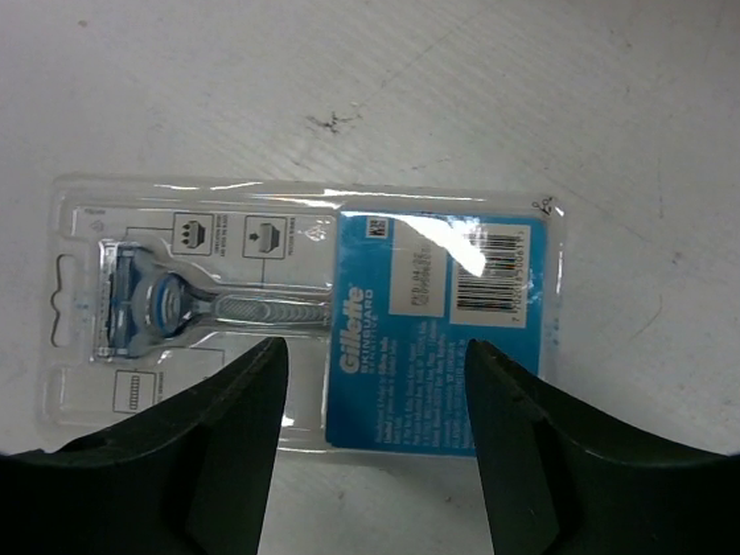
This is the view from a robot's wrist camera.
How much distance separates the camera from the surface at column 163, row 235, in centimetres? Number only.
20.1
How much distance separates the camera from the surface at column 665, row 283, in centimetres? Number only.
18.8
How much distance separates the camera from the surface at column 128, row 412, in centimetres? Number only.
20.0
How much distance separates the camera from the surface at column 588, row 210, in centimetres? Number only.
19.0
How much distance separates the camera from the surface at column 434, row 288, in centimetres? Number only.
17.1
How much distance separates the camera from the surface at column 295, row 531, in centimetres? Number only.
19.4
